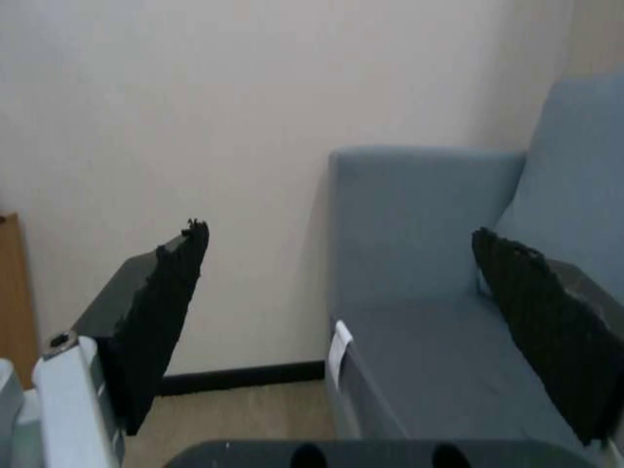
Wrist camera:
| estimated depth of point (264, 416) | 92.1cm. |
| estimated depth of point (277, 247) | 96.5cm. |
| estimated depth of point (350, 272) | 82.8cm. |
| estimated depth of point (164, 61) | 83.5cm. |
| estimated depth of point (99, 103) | 82.6cm. |
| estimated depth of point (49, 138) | 81.9cm. |
